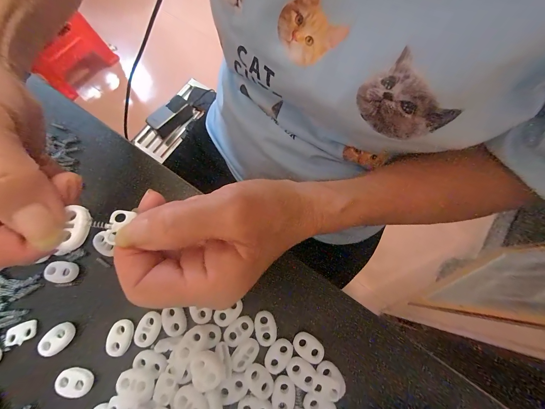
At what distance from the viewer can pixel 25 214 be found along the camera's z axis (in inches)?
3.91

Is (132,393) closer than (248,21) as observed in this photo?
Yes

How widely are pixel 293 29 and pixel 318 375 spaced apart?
239 mm

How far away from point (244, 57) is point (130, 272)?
0.191 meters

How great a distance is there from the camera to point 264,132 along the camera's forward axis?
0.253 m

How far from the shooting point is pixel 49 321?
0.167 m

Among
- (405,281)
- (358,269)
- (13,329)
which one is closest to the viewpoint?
(13,329)

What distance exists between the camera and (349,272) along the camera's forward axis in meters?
0.389

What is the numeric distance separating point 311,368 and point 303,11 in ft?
0.791

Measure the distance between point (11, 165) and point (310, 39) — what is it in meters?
0.181

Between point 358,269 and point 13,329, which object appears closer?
point 13,329

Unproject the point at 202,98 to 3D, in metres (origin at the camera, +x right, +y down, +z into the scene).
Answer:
(-0.220, -0.331, 0.720)

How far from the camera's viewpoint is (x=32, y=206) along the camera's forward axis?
0.329 feet

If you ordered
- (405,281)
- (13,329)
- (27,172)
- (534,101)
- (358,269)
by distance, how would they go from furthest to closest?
(405,281) > (358,269) > (13,329) > (534,101) > (27,172)

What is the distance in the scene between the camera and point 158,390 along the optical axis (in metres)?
0.148

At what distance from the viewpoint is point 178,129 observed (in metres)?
0.724

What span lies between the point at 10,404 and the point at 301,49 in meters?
0.313

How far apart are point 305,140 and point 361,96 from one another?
0.088 meters

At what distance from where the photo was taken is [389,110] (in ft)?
0.511

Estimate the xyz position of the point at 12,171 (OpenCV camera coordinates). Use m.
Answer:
(-0.107, -0.014, 0.094)

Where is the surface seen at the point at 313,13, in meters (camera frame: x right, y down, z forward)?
(0.028, -0.129, 0.155)

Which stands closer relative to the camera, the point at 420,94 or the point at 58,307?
the point at 420,94

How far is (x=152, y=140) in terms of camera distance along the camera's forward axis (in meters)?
0.714
